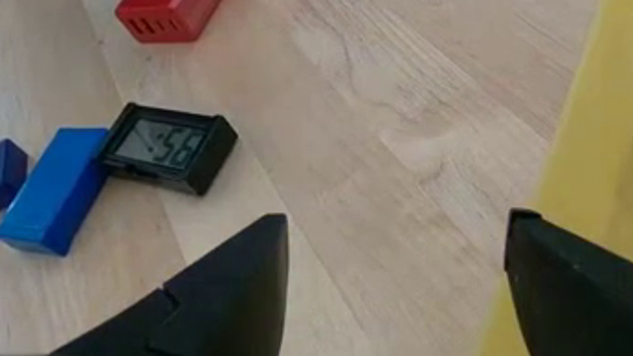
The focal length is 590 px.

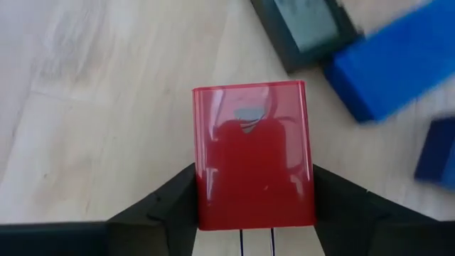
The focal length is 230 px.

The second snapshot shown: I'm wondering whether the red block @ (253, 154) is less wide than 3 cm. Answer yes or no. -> no
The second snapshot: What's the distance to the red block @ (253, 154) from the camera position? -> The depth at the red block @ (253, 154) is 8.8 cm.
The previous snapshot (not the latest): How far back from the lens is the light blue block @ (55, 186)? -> From the look of it, the light blue block @ (55, 186) is 27.3 cm from the camera.
